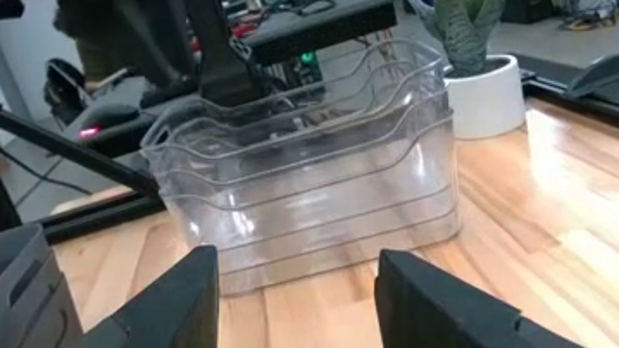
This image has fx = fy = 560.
- From the camera, how far is the spot at pixel (478,159)? Reply in plain English.
- The depth is 622 mm.
- depth check: the spot at pixel (145,193) vs the spot at pixel (223,286), which is farther
Reply in plain English.
- The more distant is the spot at pixel (145,193).
- Next, the distance between the spot at pixel (59,248) and the spot at pixel (488,298). Reply in plain English.
- Roughly 706 mm.
- Determine whether the spot at pixel (59,248) is positioned at a distance of less than 500 mm from the camera.
- no
- Distance between the spot at pixel (145,193) and the spot at pixel (478,159) please
Reply in plain English.
- About 405 mm.
- I'd like to know the distance between the spot at pixel (173,21) and the spot at pixel (207,169). Reply in plain English.
- It comes to 123 mm.
- Find the distance between the spot at pixel (207,169) and the camera. Reply in plain English.
- The camera is 441 mm from the spot at pixel (207,169).
